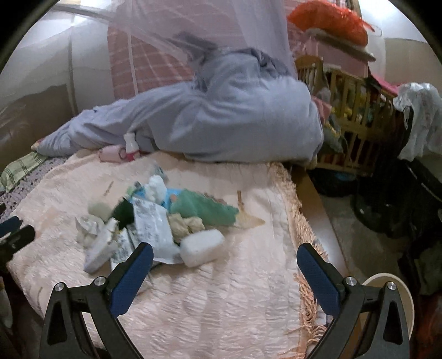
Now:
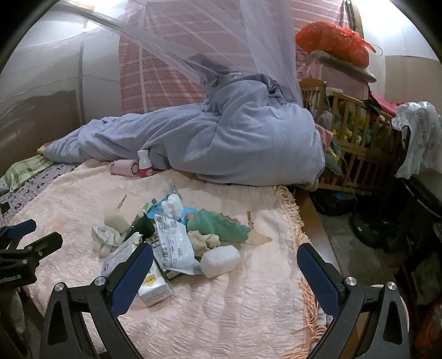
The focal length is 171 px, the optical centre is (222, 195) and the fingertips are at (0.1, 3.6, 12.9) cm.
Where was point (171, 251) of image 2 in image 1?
[147, 237]
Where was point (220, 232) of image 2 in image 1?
[204, 215]
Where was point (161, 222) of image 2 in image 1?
[139, 206]
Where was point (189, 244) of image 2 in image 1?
[168, 229]
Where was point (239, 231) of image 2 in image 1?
[225, 213]
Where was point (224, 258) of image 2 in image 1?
[206, 245]
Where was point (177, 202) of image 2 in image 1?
[159, 183]
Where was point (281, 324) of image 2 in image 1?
[273, 323]
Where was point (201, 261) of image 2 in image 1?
[181, 248]
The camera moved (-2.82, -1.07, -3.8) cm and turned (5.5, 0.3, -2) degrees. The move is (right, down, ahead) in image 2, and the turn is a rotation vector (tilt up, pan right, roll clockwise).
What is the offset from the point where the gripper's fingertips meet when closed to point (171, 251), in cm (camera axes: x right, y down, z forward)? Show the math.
Match in image 1: (147, 237)
Lens distortion: too large to triangulate
Depth by eye ≈ 24.7 cm
Right of the camera ≈ -7.9 cm
Down from the camera ≈ 8.6 cm
Offset = (right, down, depth) - fingertips = (-7.9, 8.6, 24.7) - (0.1, 3.6, 12.9) = (-8.0, 5.0, 11.8) cm
Between the fingers? no
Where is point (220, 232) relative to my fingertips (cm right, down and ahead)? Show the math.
Match in image 1: (204, 215)
Lens distortion: small
Corrected for the turn = (204, 215) rotated by (-5.5, -0.3, 2) degrees = (202, 231)
Shift in x = 202 - 220 = -18 px
Pixels from centre = 202 - 222 = -20 px
Depth = (focal length * move right - pixels from centre * move ahead) / shift = (171 * (-2.82) - (-20) * (-3.8)) / (-18) = (-482.22 - 76) / (-18) = -558.22 / (-18) = 31.0 cm
Right of the camera = (x - centre x) * depth / focal length = (220 - 222) * 31.0 / 171 = -0.4 cm
Down from the camera = (y - centre y) * depth / focal length = (232 - 195) * 31.0 / 171 = 6.7 cm
Offset = (right, down, depth) - fingertips = (-0.4, 6.7, 31.0) - (0.1, 3.6, 12.9) = (-0.5, 3.1, 18.1) cm
Between the fingers? no
